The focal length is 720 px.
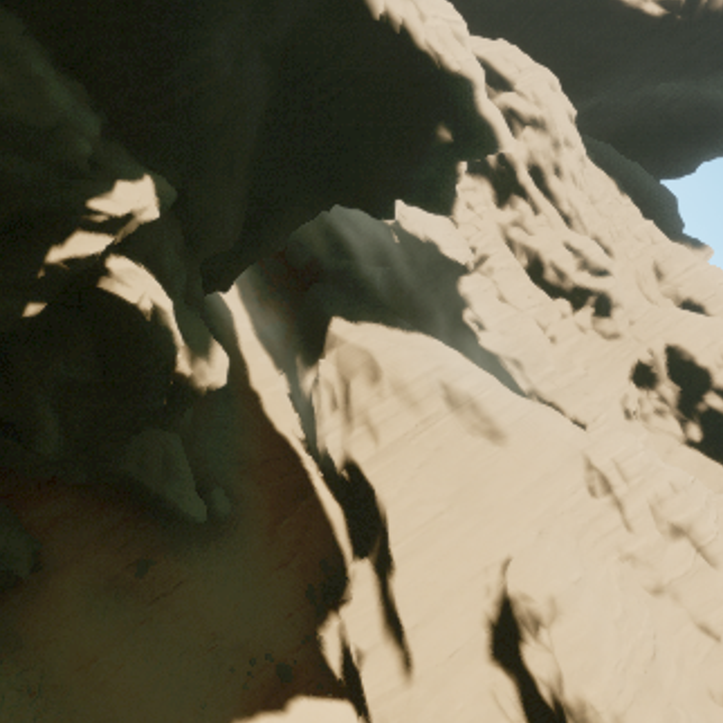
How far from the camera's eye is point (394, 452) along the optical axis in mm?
36546

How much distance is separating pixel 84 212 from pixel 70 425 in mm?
5520

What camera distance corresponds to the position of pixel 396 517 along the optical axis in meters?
33.9

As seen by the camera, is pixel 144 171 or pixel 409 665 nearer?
pixel 144 171

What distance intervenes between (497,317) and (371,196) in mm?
17635

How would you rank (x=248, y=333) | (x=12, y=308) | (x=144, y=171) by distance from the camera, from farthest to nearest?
(x=248, y=333) > (x=144, y=171) > (x=12, y=308)

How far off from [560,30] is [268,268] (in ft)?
134

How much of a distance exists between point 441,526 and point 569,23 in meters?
54.7

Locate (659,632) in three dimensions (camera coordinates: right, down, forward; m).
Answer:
(12.42, 11.36, 32.51)

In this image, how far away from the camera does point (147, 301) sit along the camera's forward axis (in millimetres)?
17793

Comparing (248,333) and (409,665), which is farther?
(248,333)

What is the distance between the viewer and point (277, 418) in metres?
40.0

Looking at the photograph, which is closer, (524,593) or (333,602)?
(524,593)

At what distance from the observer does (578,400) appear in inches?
1678

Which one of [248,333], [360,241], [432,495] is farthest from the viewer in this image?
[360,241]

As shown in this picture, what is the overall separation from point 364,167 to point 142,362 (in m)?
14.7

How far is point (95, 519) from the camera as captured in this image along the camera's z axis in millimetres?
25058

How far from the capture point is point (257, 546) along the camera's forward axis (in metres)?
32.3

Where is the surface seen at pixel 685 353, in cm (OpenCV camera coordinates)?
(2141, -71, 5027)

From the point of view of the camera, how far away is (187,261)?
22596mm

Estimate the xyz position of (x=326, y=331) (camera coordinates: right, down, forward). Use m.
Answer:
(-2.22, -1.88, 42.22)

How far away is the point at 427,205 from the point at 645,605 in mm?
20190

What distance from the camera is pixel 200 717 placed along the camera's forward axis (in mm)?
25587
